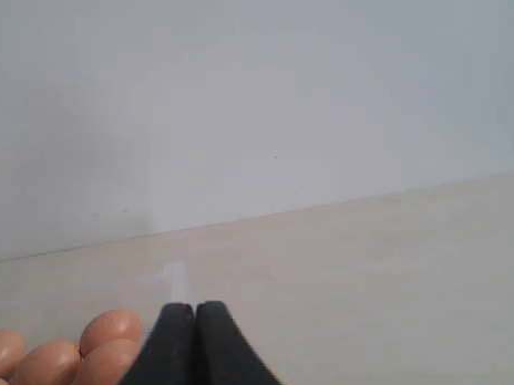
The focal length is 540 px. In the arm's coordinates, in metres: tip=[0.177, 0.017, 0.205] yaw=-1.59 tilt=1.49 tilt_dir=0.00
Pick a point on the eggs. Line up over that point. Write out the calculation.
Eggs: at (45, 366)
Going straight down, the gripper lands: below the picture
Error right in the picture: about -0.149 m
Error up in the picture: about 0.244 m
Picture right, in the arm's axes = (cos(yaw), sin(yaw)) = (cos(-1.59), sin(-1.59)) = (-0.019, -1.000)
Picture up, in the arm's axes = (-sin(yaw), cos(yaw)) = (1.000, -0.019)
Move = error right * picture right + error up * picture up = -0.149 * (-0.019, -1.000) + 0.244 * (1.000, -0.019) = (0.247, 0.144) m
New position = tip + move = (0.177, 0.017) + (0.247, 0.144) = (0.424, 0.161) m
Length of the move = sqrt(0.247^2 + 0.144^2) = 0.286 m
Lined up already (within 0.02 m)? 0.286 >= 0.02, so no
